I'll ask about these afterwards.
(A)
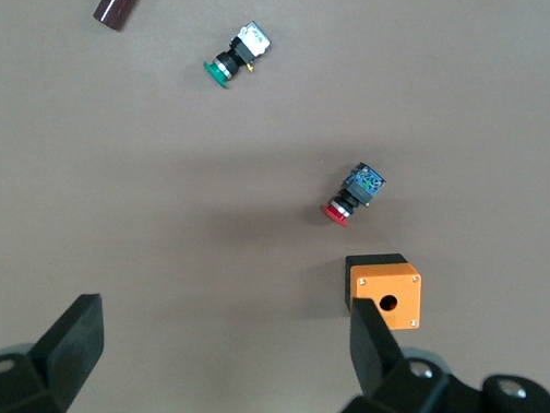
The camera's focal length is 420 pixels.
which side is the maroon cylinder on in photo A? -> Left
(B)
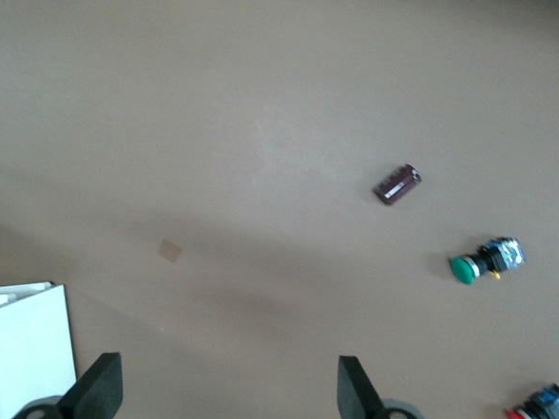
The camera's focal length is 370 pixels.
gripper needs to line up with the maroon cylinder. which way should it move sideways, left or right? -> Right
